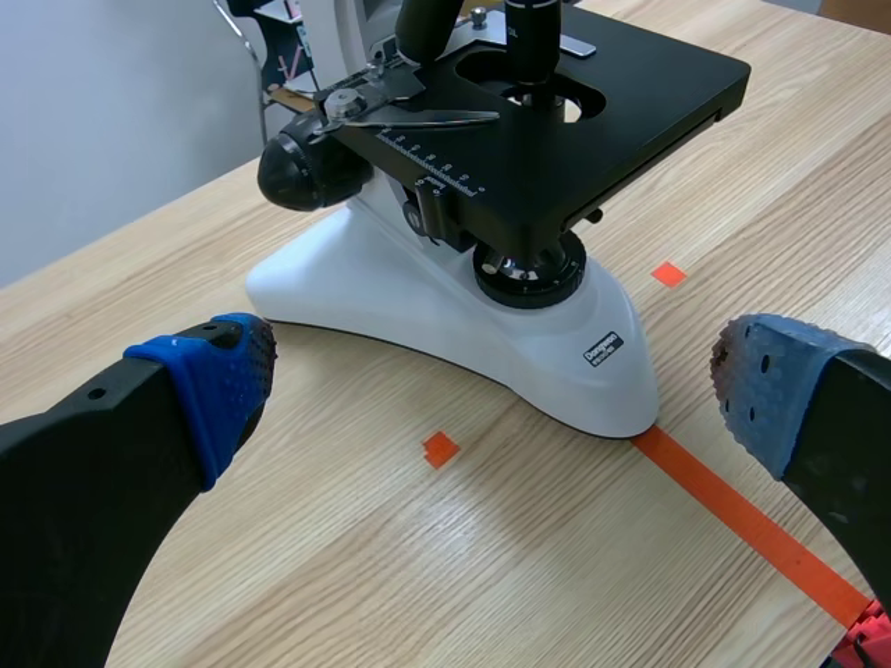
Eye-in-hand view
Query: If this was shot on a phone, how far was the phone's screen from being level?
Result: 39°
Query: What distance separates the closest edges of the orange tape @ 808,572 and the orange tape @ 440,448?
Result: 10.6 cm
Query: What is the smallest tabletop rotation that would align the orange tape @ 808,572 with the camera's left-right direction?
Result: 52°
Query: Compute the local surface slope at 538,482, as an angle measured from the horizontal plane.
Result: 0°
